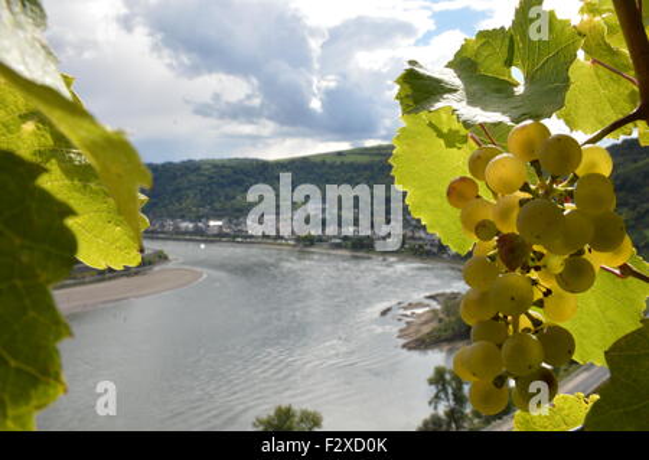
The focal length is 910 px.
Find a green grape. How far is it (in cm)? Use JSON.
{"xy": [540, 221], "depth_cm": 43.8}
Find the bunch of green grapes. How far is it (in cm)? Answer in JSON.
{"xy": [531, 257], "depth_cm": 44.0}
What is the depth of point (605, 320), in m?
0.446
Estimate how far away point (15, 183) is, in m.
0.431
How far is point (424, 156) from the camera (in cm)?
44.9
